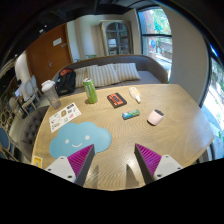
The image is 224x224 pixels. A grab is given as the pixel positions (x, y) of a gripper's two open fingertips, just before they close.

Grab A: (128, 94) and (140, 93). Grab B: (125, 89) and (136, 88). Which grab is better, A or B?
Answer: A

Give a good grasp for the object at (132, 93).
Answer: [[129, 96], [141, 94]]

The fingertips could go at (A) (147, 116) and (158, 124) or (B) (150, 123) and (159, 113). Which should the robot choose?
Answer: A

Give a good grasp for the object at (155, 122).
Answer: [[148, 115], [162, 121]]

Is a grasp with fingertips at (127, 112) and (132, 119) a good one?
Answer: Yes

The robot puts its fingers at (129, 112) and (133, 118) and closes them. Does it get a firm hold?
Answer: Yes

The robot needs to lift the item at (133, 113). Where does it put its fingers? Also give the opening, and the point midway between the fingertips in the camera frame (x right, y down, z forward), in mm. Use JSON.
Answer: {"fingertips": [[131, 110], [137, 119]], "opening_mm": 67, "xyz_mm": [109, 13, 426]}

